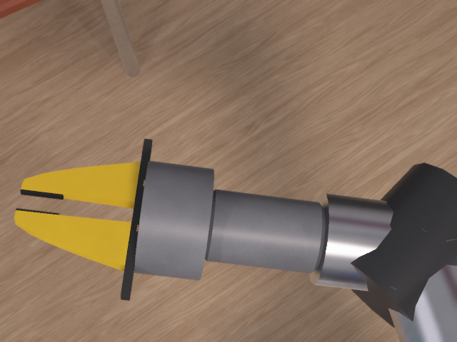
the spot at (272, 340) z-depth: 1.45 metres.
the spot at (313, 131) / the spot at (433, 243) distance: 1.05 metres.
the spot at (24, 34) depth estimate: 1.60 metres.
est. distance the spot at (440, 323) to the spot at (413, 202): 0.08 metres.
